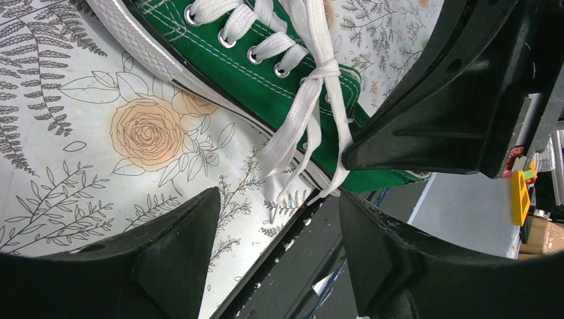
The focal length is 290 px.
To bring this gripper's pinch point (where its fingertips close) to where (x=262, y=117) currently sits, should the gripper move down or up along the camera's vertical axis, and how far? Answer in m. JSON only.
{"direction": "up", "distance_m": 0.046}

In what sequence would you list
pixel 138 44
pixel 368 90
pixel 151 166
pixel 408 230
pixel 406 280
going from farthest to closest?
1. pixel 368 90
2. pixel 151 166
3. pixel 138 44
4. pixel 408 230
5. pixel 406 280

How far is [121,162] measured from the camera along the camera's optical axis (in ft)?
0.497

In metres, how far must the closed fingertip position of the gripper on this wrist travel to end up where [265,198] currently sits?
0.064

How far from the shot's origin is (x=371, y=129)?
171mm

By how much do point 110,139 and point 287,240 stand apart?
0.466 feet

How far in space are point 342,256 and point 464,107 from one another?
0.165 metres

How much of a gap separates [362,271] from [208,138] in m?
0.123

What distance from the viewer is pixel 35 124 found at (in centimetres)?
12.9

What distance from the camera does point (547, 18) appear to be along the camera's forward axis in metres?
0.137

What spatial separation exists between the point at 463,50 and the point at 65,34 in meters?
0.199

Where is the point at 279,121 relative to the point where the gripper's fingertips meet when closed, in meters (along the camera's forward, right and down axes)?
(0.026, 0.000, -0.044)

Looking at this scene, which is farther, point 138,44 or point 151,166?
point 151,166

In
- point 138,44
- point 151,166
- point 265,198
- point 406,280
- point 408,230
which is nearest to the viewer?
point 406,280

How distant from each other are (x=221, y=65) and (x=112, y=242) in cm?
10.0

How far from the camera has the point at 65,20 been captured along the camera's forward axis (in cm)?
13.7

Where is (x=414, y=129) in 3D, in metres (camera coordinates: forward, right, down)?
(0.168, 0.077, -0.020)

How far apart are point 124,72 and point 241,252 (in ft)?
0.435

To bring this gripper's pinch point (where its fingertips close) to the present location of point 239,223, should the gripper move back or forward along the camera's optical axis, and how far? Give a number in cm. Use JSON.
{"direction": "forward", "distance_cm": 4.8}

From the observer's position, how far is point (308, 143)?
179 mm

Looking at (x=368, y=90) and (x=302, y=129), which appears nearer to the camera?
(x=302, y=129)

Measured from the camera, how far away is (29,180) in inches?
5.03

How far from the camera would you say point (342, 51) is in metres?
0.274

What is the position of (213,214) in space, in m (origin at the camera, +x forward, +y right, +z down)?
(0.138, -0.034, 0.025)

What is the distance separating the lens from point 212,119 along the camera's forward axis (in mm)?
186

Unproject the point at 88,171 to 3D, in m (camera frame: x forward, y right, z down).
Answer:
(0.142, -0.098, 0.005)

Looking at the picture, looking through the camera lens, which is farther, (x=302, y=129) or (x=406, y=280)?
(x=302, y=129)
